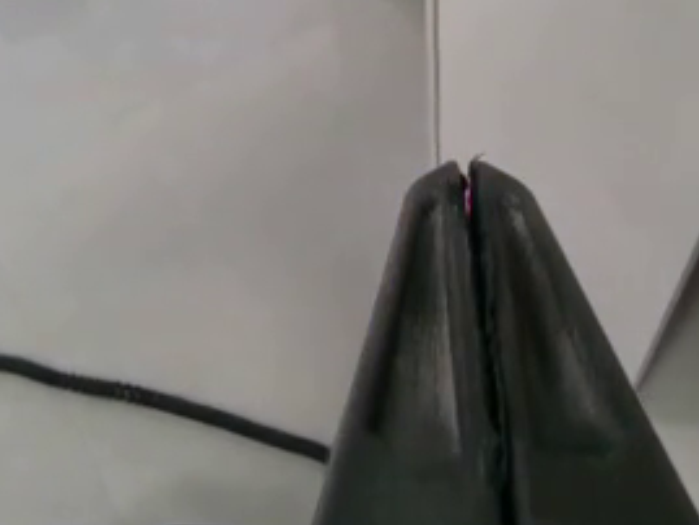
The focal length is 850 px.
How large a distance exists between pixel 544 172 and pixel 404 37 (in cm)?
53.6

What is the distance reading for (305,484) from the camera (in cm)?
86.6

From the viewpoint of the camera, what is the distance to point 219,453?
883 millimetres

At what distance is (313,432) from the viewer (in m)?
0.889

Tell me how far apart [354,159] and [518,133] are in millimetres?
414

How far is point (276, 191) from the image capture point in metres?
1.042

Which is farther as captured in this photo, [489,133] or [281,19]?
[281,19]

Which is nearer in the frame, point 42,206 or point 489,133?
point 489,133

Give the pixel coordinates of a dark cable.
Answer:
(100, 393)

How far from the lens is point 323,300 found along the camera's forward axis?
0.965 meters

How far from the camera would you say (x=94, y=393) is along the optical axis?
3.012 feet

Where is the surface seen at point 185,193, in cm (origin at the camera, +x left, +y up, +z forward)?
(19.5, 8.4, 103.7)

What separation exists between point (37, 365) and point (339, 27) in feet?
1.954

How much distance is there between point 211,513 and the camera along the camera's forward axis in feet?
2.805

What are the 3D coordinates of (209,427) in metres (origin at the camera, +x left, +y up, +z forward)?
(0.143, -0.170, 0.898)

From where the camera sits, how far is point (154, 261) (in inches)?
39.08

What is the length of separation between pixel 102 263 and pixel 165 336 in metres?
0.122
